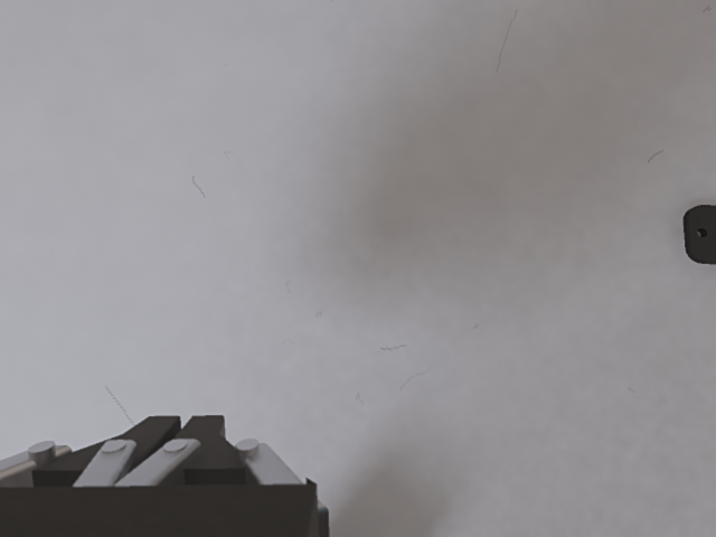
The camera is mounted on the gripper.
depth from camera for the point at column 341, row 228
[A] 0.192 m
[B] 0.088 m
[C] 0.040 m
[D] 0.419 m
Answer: A
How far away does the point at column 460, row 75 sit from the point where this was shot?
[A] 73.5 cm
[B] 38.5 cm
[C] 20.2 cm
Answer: C
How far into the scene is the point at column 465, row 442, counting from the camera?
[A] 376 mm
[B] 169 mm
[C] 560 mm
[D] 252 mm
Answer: B
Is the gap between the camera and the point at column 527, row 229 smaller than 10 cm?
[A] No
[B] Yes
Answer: A
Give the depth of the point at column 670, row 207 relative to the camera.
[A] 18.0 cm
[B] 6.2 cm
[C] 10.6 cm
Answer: A
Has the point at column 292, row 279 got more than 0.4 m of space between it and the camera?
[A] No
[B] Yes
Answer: A
